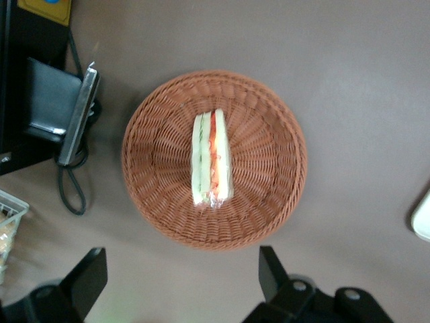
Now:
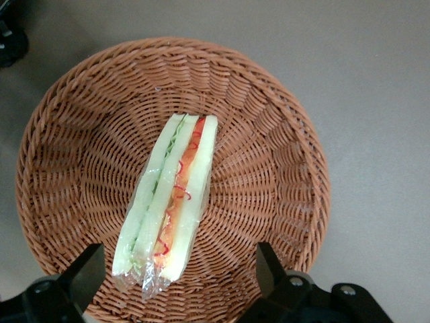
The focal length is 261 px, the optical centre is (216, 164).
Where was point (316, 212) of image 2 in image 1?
[296, 143]
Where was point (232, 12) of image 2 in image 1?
[209, 41]
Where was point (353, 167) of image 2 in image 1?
[318, 108]
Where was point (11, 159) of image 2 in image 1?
[113, 174]
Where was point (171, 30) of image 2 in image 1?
[177, 66]
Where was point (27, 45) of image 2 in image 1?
[102, 106]
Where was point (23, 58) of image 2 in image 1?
[101, 114]
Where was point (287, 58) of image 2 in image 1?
[252, 56]
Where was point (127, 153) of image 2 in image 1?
[177, 148]
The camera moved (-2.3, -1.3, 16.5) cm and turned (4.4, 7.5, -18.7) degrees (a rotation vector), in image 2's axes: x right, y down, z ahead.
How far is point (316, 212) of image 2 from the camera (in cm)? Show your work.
In image 1: (296, 143)
Lens distortion: small
Without the rotation = (296, 143) rotated by (-4.4, -7.5, 18.7) degrees = (260, 184)
Parallax in x = 260 − 316 = -56 px
Pixels from centre = 260 − 216 = 44 px
Depth = (focal length × move right − pixels from centre × move ahead) / parallax = (261 × (-2.3) − 44 × 16.5) / (-56) = (-600.3 − 726) / (-56) = -1326.3 / (-56) = 23.7 cm
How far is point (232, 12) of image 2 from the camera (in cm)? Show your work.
In image 1: (209, 41)
Lens distortion: small
Without the rotation = (209, 41) rotated by (-4.4, -7.5, 18.7) degrees = (212, 63)
Parallax in y = 63 − 12 = 51 px
Pixels from centre = 63 − 164 = -101 px
Depth = (focal length × move down − pixels from centre × move ahead) / parallax = (261 × (-1.3) − (-101) × 16.5) / 51 = (-339.3 − (-1666.5)) / 51 = 1327.2 / 51 = 26.0 cm
